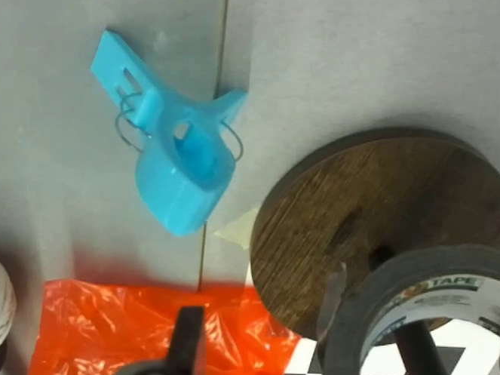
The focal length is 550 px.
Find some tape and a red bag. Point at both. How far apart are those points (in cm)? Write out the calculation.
Tape: at (458, 282), depth ≈ 21.0 cm
Red bag: at (107, 321), depth ≈ 35.5 cm
Difference across the image ≈ 17.2 cm
Depth difference = 35.5 - 21.0 = 14.5 cm
Distance = √(difference across the image² + depth difference²) = √(17.2² + 14.5²) = 22.5 cm
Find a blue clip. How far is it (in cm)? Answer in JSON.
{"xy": [187, 165], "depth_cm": 21.0}
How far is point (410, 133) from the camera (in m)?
0.31
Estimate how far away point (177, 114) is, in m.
0.23
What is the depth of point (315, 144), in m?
0.32
